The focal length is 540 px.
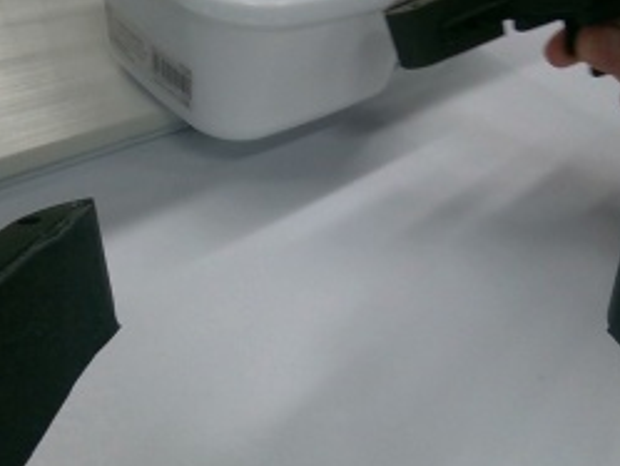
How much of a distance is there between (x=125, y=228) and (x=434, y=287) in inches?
4.79

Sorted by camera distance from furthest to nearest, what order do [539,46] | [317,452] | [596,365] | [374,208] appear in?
[539,46], [374,208], [596,365], [317,452]

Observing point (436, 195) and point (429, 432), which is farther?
point (436, 195)

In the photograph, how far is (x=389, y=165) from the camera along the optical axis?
264 millimetres

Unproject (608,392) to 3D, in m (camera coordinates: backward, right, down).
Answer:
(-0.189, 0.107, 0.057)

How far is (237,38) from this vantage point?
0.634ft

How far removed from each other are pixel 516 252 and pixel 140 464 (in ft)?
0.560

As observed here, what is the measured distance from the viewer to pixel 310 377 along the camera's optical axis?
0.175 m

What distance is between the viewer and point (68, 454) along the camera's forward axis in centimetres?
14.6

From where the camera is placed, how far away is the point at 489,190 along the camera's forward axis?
264 millimetres

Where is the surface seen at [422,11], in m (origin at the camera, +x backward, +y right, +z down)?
(-0.192, 0.040, -0.079)

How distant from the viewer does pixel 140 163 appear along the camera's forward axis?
23.6cm

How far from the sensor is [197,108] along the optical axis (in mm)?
216

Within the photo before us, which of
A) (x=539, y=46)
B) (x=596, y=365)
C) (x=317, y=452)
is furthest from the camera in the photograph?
(x=539, y=46)

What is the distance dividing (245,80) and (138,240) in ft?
0.237

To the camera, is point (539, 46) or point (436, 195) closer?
point (436, 195)

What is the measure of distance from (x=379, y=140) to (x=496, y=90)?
0.372 ft

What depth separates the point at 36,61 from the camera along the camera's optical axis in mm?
252

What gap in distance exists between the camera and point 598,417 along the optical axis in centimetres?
18.1

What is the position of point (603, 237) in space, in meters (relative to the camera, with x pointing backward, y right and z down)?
(-0.252, 0.140, 0.002)

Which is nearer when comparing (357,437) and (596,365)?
(357,437)

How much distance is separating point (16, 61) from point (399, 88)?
7.94 inches

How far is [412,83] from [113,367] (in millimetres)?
244
